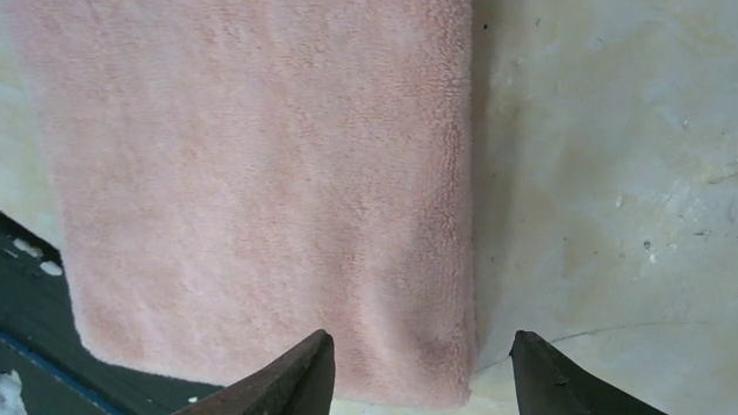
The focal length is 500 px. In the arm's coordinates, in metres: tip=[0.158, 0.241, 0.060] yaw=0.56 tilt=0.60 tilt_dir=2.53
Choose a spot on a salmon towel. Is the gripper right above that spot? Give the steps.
Salmon towel: pixel (256, 108)
Where the gripper would land: (447, 306)
Gap right in the picture: about -0.067 m
Gap up in the picture: about 0.064 m
Picture right, in the arm's axes = (cos(yaw), sin(yaw)) = (cos(0.56), sin(0.56)) = (0.847, 0.531)
Picture up, in the arm's axes = (-sin(yaw), cos(yaw)) = (-0.531, 0.847)
Move = gap right * picture right + gap up * picture up = -0.067 * (0.847, 0.531) + 0.064 * (-0.531, 0.847) = (-0.091, 0.019) m
Goal = tip + move = (0.158, 0.241) + (-0.091, 0.019) = (0.067, 0.260) m
Distance to move = sqrt((-0.091)^2 + 0.019^2) = 0.093 m
Lined up (within 0.02 m)? 0.093 >= 0.02, so no
